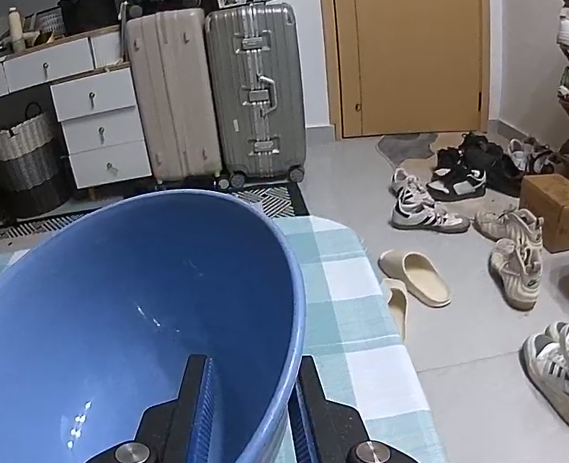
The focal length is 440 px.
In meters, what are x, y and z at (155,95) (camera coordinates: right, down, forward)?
(-0.503, -0.548, 1.651)

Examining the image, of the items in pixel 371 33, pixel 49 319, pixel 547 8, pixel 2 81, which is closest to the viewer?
pixel 49 319

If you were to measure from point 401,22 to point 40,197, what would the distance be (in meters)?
1.995

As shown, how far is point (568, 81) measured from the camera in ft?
4.287

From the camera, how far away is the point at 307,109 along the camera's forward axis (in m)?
2.276

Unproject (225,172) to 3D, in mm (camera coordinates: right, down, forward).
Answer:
(-251, -255, 1867)

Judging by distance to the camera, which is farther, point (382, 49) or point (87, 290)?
point (382, 49)

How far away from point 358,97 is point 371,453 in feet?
7.739

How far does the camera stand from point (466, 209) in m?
1.541

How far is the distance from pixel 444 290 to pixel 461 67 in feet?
5.402

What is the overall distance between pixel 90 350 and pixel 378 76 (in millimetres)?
2298

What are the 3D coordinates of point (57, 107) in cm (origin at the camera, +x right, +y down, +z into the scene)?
(-92.5, -52.9, 160.6)

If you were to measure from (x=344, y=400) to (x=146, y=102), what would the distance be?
1.597 meters

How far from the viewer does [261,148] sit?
5.872 ft

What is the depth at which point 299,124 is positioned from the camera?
70.06 inches

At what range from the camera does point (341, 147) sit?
225.9 cm

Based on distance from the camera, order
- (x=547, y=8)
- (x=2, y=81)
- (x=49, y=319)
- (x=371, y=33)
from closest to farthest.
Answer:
(x=49, y=319)
(x=2, y=81)
(x=547, y=8)
(x=371, y=33)

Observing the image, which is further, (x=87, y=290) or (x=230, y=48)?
(x=230, y=48)

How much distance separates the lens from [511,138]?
2.203 meters

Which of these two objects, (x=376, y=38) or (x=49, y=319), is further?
(x=376, y=38)

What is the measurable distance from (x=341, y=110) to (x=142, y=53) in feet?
3.696

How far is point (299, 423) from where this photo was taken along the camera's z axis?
9.2cm

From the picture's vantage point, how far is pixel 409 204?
5.062 ft
